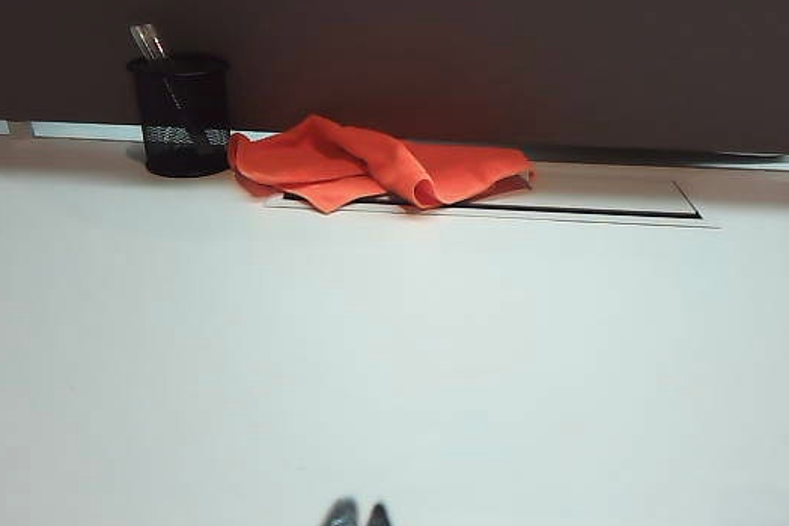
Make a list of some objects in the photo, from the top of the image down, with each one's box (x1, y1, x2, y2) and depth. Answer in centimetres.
black mesh pen holder: [128, 53, 230, 178], 64.0 cm
red cloth: [229, 115, 532, 213], 66.8 cm

